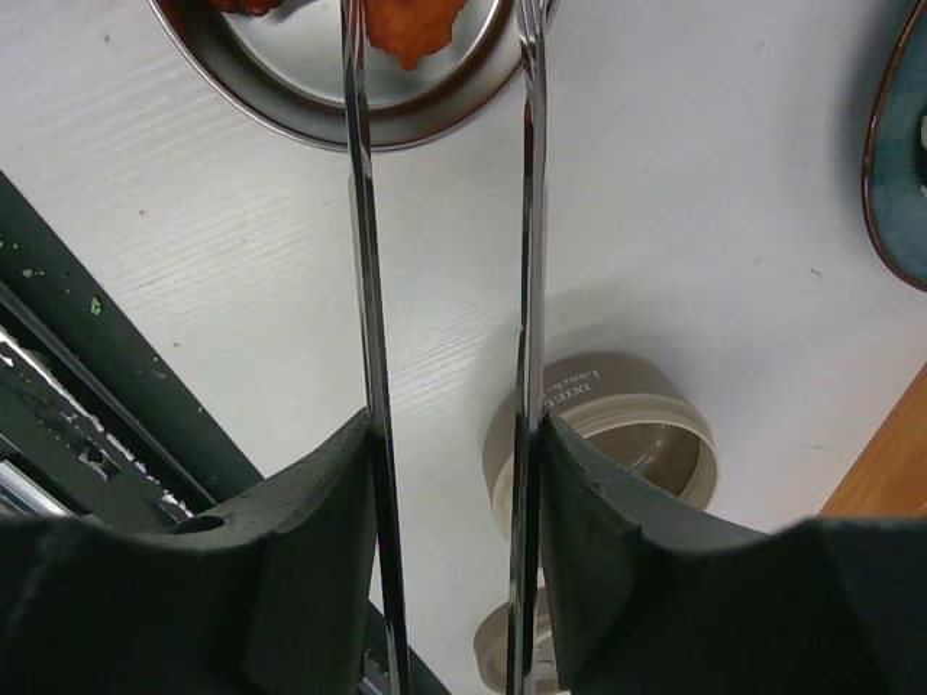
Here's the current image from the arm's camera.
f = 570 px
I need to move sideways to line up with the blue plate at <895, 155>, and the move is 186 mm to the right.
